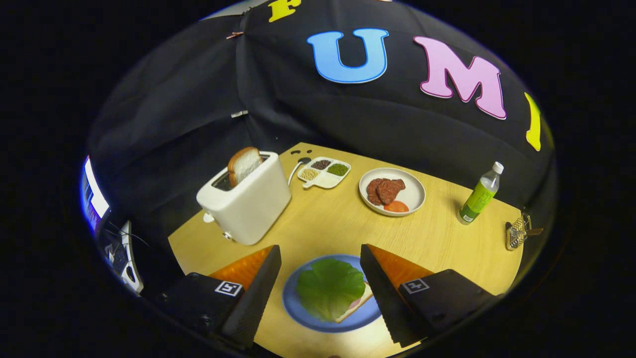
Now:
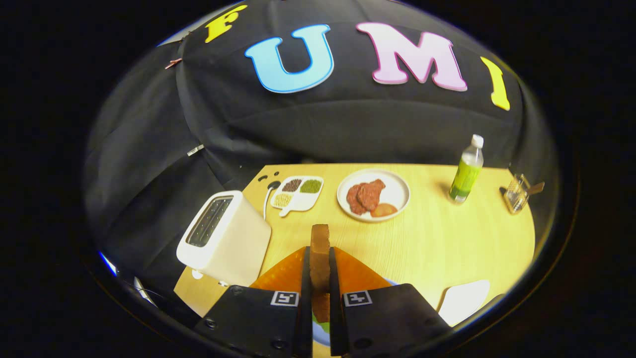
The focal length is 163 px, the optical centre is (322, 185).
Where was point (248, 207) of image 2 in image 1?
[279, 169]
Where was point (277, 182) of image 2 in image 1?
[308, 158]
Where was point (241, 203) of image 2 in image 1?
[275, 163]
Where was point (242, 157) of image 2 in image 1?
[280, 130]
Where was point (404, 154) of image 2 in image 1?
[430, 164]
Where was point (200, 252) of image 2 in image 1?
[223, 195]
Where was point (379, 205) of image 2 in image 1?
[394, 201]
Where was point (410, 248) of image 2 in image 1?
[407, 246]
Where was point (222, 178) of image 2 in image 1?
[257, 144]
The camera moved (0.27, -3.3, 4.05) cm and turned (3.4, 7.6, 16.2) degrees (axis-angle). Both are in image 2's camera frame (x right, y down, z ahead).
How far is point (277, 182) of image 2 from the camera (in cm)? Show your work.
In image 1: (308, 158)
Lens distortion: small
Without the rotation = (308, 158) rotated by (-3.4, -7.6, -16.2) degrees = (281, 175)
Disparity in y = 175 - 182 = -7 px, too small to triangulate
Estimated depth ≈ 62.2 cm
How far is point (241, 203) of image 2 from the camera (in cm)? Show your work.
In image 1: (275, 163)
Lens distortion: too large to triangulate
Estimated depth ≈ 30.6 cm
